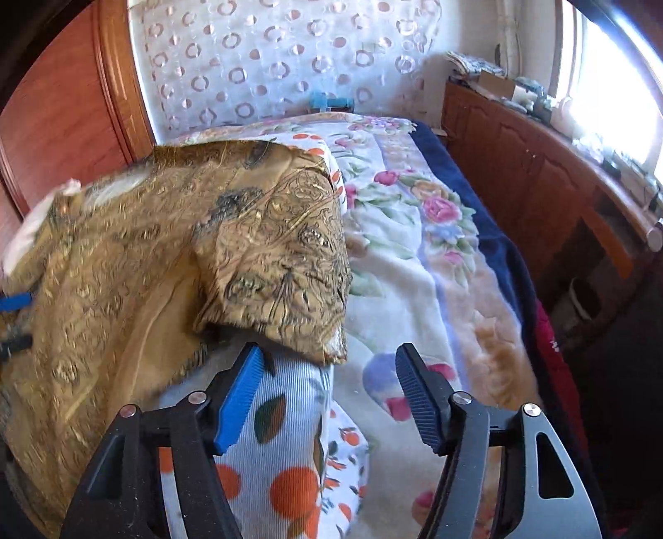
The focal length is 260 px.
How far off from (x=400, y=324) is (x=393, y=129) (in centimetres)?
100.0

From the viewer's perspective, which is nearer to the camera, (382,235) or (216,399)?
(216,399)

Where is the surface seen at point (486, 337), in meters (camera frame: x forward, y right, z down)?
(0.385, 0.277, 0.096)

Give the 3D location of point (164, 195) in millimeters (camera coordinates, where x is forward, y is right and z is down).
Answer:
(259, -206, -109)

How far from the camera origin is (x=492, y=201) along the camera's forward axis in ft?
3.802

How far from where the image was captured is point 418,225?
573mm

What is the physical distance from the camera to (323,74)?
1397 mm

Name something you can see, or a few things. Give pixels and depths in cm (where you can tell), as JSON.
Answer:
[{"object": "wooden headboard", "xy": [62, 104]}, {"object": "shirt", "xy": [124, 270], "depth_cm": 18.3}, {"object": "wooden cabinet", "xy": [538, 166]}, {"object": "floral blanket", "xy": [414, 248], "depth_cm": 52.7}]

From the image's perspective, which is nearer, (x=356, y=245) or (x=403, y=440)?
(x=403, y=440)

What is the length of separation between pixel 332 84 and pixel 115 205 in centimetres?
181.4

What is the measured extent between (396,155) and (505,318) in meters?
0.680

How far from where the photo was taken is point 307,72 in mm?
1384

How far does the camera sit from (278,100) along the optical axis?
153.9 centimetres

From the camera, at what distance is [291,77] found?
140.6 centimetres

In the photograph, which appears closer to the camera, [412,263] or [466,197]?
[412,263]

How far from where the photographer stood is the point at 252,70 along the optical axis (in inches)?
52.33

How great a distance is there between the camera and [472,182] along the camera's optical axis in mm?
1325

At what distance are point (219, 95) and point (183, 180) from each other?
188.2 cm
